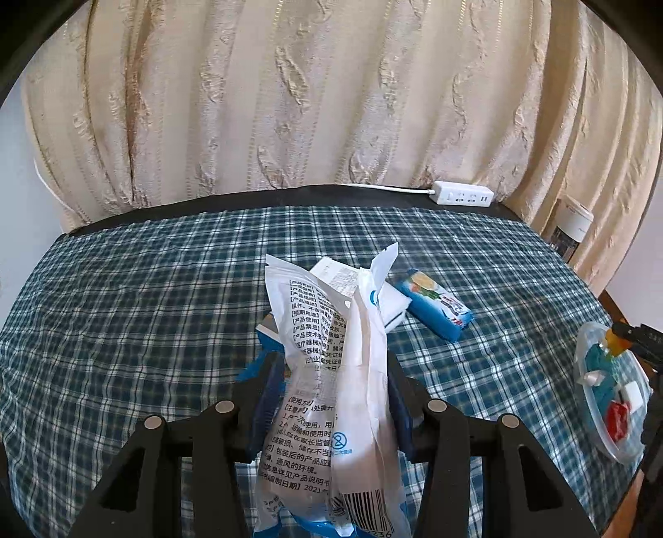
Q: How far away from the viewer does the surface at (198, 93) sit?
A: 263 mm.
Q: How far away from the viewer does the surface at (340, 505) sit?
A: 58 mm.
Q: How far away from the viewer does the surface at (396, 299) sit?
A: 238 mm.
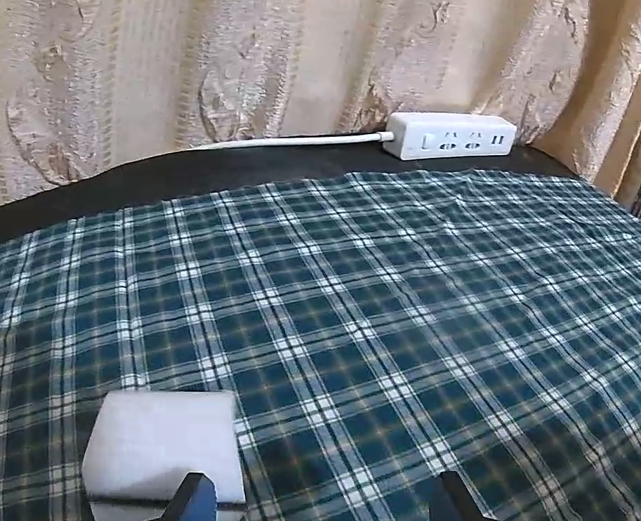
Q: How far away from the viewer does the surface at (354, 321) sit?
A: 227 mm.
Q: How far away from the viewer does the surface at (587, 174) sit?
A: 524 mm.
Q: How far away from the viewer does the surface at (269, 517) sit?
A: 135 mm.
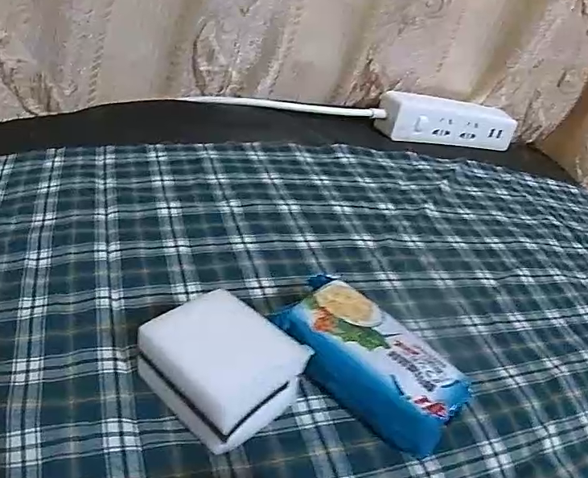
Q: How far away from the viewer does the surface at (455, 263) sit?
A: 314 mm.
Q: How far away from the viewer does the surface at (207, 243) sit?
A: 277 mm.
Q: How far away from the viewer does the surface at (93, 426) sit?
A: 164 mm.
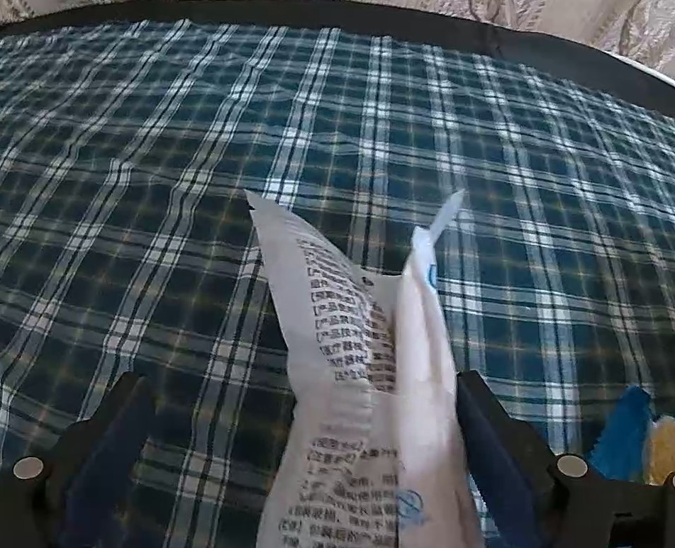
Q: How far away from the viewer does the surface at (543, 213) sit?
A: 191 mm.
Q: How far away from the viewer does the surface at (537, 439) sit?
A: 81 mm.
Q: How far away from the viewer does the surface at (448, 188) sit?
A: 194 mm.
